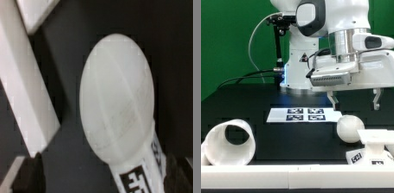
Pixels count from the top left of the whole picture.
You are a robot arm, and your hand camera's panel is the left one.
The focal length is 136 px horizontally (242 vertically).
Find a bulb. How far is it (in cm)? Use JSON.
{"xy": [116, 95], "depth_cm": 8.6}
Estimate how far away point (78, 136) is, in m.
0.158
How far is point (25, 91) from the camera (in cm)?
12.9
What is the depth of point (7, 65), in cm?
12.7
